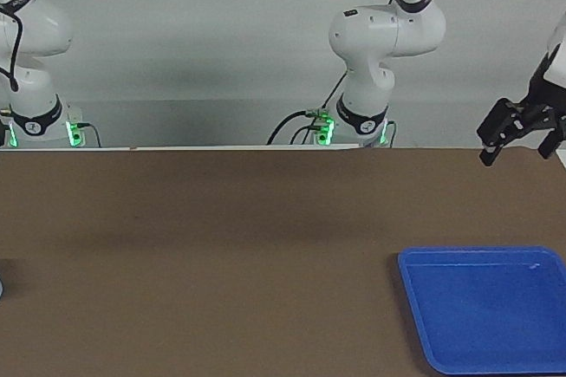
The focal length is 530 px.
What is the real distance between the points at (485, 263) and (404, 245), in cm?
16.2
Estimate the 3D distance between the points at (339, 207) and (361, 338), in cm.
30.9
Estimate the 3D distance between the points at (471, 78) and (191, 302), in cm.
150.1
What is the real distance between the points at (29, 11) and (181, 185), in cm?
45.9
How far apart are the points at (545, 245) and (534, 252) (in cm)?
3.9
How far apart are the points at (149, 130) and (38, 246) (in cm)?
105.3
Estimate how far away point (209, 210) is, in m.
1.138
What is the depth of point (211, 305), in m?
1.003
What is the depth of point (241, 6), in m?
1.631
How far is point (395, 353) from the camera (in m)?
0.952
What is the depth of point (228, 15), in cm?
165.8
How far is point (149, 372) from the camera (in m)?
0.924
